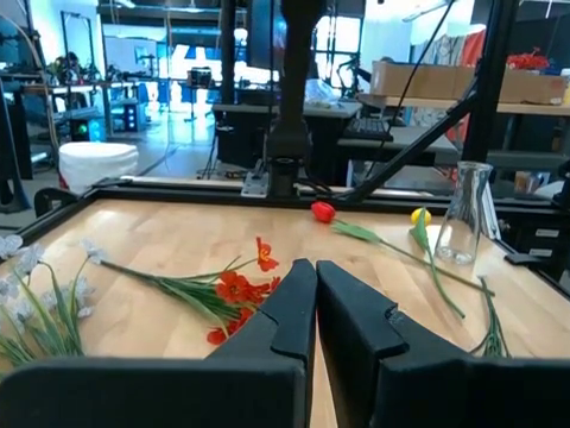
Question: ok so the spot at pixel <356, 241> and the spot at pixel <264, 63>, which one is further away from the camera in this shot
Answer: The spot at pixel <264, 63>

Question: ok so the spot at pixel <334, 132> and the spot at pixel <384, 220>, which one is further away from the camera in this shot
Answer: The spot at pixel <334, 132>

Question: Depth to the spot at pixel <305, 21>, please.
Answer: 586 mm

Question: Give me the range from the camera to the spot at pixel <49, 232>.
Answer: 580 mm

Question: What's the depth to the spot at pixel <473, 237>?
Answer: 572 mm

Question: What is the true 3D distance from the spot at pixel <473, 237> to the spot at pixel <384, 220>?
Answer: 172 mm

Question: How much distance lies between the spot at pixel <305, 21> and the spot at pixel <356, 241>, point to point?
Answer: 347 mm

